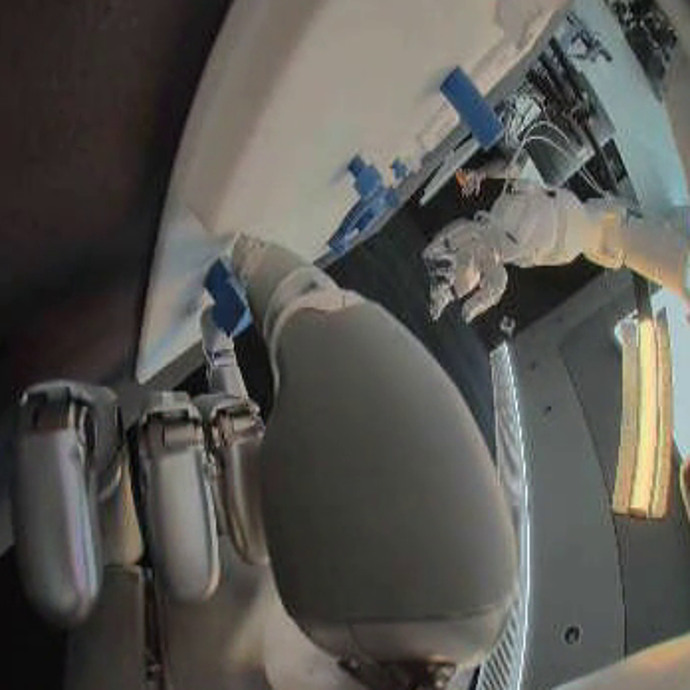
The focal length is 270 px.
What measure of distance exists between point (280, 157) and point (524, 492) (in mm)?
2262

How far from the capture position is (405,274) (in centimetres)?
173.5

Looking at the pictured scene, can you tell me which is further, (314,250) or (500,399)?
(500,399)

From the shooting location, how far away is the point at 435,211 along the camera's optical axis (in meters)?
2.108

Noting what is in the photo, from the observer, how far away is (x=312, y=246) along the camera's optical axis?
0.805 feet

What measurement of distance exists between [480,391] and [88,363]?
237.8cm

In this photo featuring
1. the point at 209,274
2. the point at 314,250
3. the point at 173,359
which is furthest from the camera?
the point at 314,250

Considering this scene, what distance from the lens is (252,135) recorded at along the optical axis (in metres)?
0.051

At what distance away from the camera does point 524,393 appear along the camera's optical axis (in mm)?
2178

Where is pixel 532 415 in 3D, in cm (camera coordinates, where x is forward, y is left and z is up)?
(200.5, -160.4, -43.5)

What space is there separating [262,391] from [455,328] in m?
1.788

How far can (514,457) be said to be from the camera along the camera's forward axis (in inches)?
73.98

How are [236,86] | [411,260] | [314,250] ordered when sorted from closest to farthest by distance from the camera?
[236,86], [314,250], [411,260]

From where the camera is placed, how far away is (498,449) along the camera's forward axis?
6.553 feet

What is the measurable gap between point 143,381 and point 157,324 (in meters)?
0.077

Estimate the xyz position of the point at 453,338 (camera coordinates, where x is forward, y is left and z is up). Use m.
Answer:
(1.985, -0.815, 0.049)

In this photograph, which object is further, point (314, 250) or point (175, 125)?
point (314, 250)

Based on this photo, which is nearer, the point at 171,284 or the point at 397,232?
the point at 171,284

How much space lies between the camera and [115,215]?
5.3 cm

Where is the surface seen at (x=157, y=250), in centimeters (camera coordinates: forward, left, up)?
(7.3, 6.0, 2.6)

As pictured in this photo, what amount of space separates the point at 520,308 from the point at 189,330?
300.3 cm

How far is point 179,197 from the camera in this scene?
0.061 m

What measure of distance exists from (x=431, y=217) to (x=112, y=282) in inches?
93.33
